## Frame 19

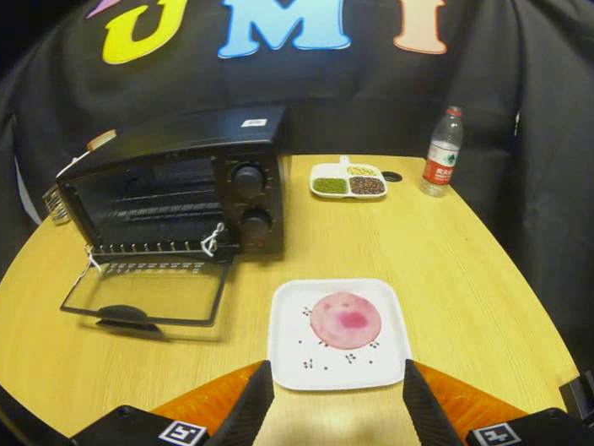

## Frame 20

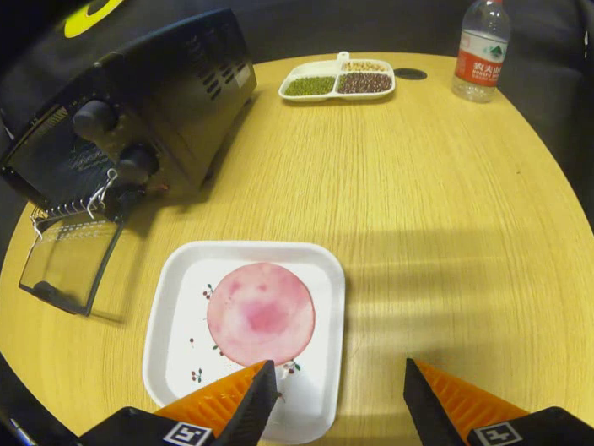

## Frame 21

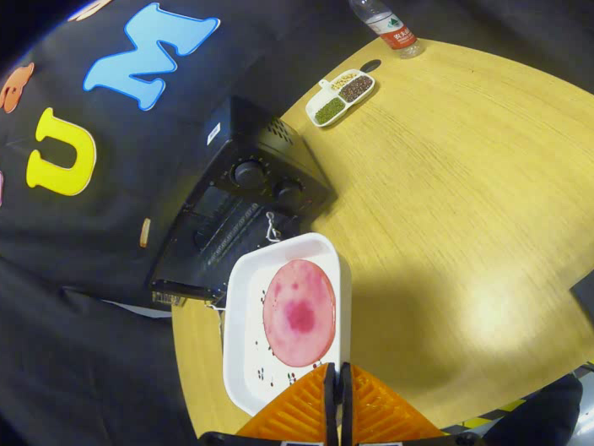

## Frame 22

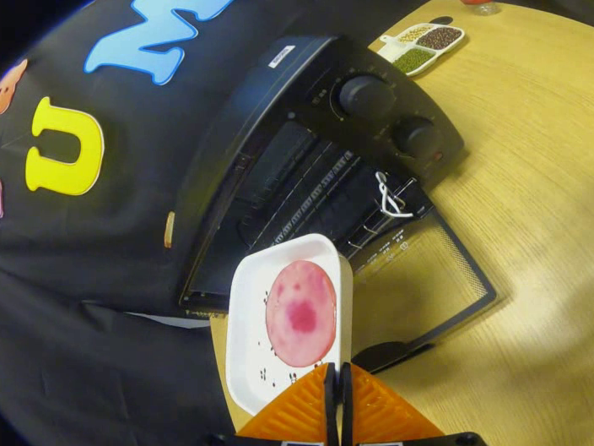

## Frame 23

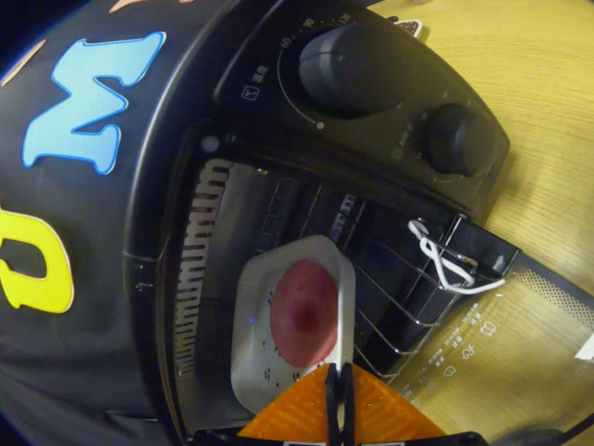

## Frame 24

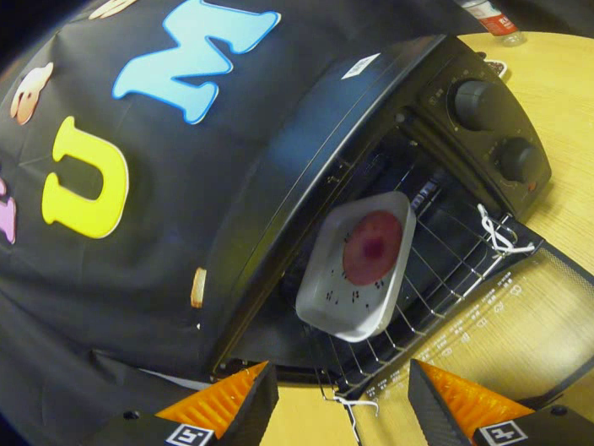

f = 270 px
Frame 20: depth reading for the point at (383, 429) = 0.107 m
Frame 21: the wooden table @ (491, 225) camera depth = 0.201 m
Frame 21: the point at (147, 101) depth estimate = 0.573 m
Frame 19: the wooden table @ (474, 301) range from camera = 0.286 m
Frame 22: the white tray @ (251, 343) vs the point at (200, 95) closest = the white tray @ (251, 343)
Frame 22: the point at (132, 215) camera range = 0.655 m
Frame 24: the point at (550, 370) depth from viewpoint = 0.092 m
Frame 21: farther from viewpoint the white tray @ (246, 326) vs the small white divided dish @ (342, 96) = the small white divided dish
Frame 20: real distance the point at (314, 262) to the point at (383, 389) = 0.105 m
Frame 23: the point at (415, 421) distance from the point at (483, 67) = 0.292 m
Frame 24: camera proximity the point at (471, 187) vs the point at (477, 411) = the point at (477, 411)
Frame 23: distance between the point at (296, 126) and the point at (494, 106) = 0.178 m
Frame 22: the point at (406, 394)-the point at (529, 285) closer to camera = the point at (529, 285)
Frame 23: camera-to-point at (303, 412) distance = 0.081 m
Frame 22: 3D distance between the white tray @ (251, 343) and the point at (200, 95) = 0.568 m
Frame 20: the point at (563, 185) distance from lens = 0.167 m
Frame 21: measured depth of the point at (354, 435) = 0.064 m
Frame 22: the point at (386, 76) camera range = 0.151 m
